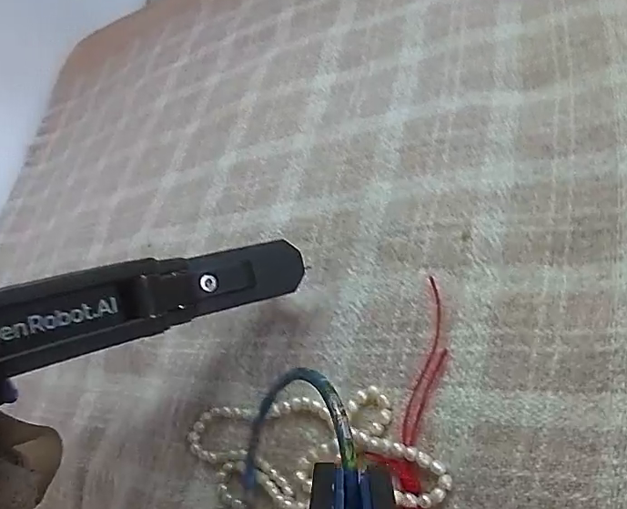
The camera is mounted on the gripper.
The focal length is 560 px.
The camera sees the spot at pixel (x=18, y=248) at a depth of 0.412 meters.
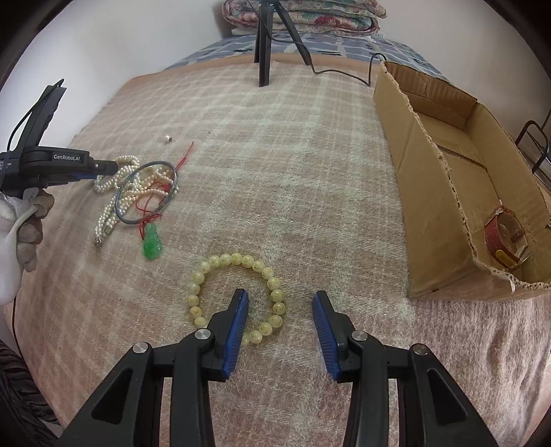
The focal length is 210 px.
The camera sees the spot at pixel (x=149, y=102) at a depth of 0.284 meters.
